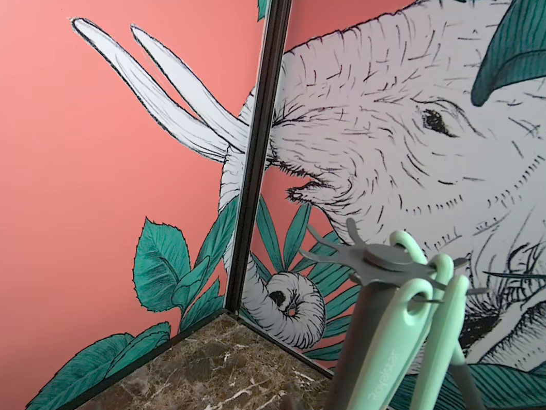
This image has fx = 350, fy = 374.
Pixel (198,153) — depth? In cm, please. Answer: 67.9 centimetres
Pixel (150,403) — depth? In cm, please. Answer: 54.9 centimetres
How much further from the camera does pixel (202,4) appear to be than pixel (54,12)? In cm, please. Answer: 20.9 centimetres
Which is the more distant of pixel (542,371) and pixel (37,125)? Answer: Pixel (542,371)
